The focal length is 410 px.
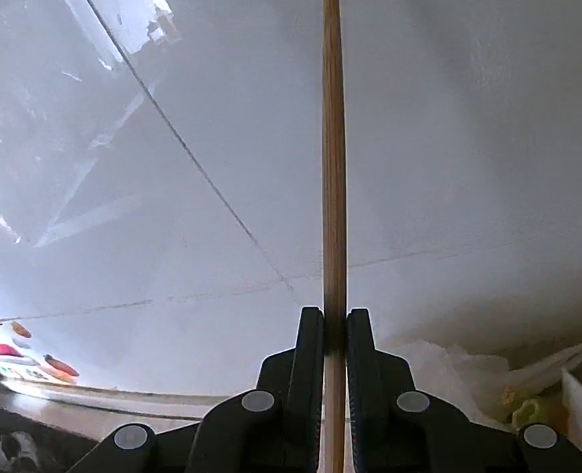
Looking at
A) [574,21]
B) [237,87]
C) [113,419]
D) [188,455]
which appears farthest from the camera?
[113,419]

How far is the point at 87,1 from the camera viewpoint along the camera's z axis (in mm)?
149

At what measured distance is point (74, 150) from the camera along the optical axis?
213 mm

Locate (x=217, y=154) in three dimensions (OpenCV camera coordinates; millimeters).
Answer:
(-37, -40, 200)

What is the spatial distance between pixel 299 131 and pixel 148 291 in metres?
0.186

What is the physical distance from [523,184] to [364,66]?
0.100 m

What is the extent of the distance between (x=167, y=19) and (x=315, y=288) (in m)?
0.180

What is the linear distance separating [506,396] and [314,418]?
221 mm

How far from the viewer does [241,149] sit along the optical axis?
0.196 m

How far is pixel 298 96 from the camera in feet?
0.561

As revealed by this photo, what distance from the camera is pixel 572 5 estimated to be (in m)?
0.116

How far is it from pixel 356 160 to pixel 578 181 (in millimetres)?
117

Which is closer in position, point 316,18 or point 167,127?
point 316,18

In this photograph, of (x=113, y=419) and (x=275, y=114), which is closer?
(x=275, y=114)

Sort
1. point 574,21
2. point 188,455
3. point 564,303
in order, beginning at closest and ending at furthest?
1. point 188,455
2. point 574,21
3. point 564,303

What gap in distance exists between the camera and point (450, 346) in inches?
11.45

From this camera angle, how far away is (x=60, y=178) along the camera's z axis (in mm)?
232

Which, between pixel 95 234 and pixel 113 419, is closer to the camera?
pixel 95 234

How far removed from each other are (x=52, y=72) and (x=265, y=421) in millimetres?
198

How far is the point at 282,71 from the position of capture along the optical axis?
0.164 metres

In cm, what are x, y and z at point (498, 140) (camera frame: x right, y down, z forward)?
(9.4, -4.4, 16.7)

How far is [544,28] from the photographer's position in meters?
0.126

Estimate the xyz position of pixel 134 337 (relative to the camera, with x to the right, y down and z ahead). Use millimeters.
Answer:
(-149, 96, 365)
